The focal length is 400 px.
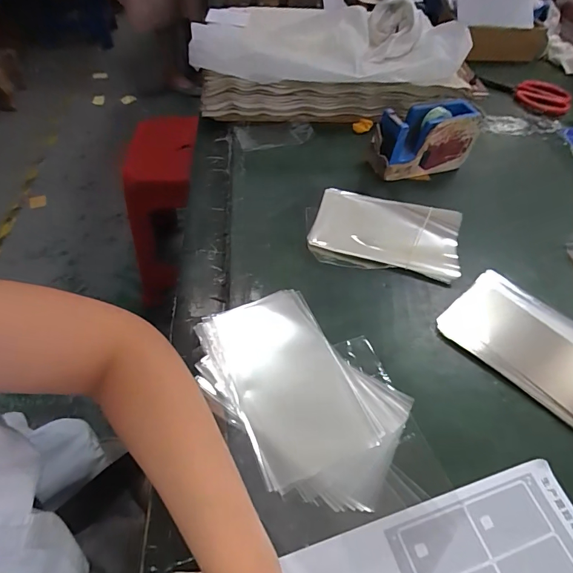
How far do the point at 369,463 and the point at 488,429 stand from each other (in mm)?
115

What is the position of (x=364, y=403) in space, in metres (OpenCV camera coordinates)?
(0.069, 0.104, 0.360)

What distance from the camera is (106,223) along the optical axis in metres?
1.54

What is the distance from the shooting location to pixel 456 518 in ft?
1.02

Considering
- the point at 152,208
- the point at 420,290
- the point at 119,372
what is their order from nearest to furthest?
the point at 119,372
the point at 420,290
the point at 152,208

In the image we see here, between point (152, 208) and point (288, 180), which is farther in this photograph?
point (152, 208)

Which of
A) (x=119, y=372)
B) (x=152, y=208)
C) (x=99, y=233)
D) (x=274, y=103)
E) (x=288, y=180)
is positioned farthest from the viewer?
(x=99, y=233)

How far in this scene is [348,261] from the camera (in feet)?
1.48

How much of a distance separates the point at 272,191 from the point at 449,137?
0.24 m

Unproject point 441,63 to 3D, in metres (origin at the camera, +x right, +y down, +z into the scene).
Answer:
(0.235, -0.339, 0.605)

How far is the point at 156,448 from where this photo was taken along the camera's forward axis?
0.29m

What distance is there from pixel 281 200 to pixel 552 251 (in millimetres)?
334

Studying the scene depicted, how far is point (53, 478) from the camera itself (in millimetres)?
388

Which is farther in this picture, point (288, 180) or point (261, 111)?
point (261, 111)

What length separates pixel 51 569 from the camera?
251 millimetres

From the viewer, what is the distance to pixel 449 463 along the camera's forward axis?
33.8 centimetres

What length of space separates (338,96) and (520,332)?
1.381 feet

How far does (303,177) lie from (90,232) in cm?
125.4

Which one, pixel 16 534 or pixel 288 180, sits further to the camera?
pixel 288 180

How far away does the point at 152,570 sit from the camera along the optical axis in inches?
11.16

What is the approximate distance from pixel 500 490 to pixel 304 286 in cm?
24.2

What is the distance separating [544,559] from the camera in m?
0.30

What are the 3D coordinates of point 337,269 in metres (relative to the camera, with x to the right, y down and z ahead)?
(0.055, -0.019, 0.441)
